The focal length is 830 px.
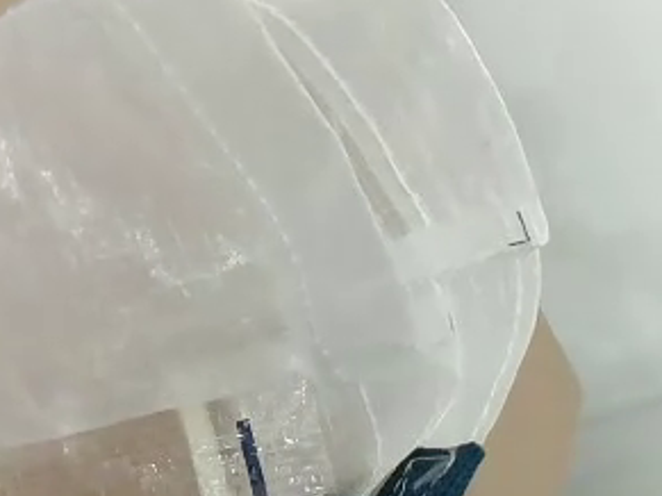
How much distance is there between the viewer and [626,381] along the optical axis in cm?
129.6

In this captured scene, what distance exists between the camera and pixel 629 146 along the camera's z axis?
1.15m

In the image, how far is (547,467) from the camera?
0.72 m

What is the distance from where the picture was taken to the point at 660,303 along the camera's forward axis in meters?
1.22

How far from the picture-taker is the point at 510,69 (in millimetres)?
1196

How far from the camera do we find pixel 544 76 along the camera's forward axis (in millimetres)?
1173
